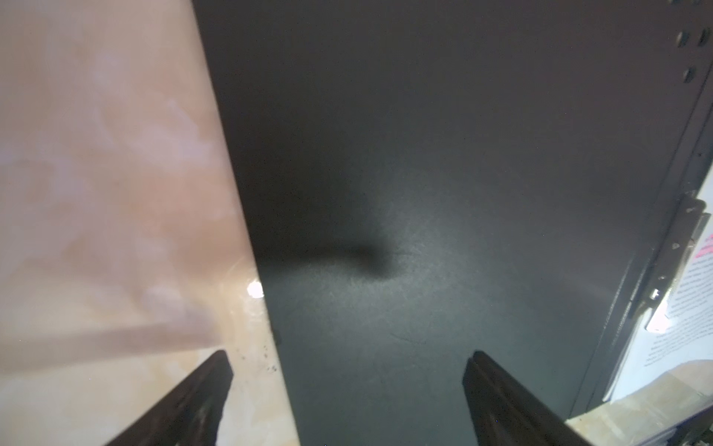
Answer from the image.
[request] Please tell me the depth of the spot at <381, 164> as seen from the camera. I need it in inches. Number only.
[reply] 3.8
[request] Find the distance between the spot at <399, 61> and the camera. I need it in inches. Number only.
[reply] 3.3
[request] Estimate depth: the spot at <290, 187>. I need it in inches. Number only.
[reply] 3.5
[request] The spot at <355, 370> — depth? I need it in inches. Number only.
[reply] 5.1
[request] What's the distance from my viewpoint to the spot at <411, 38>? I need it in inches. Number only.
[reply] 3.3
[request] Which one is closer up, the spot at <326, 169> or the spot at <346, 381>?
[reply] spot at <326, 169>
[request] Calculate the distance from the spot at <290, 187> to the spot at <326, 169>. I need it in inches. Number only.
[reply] 0.6
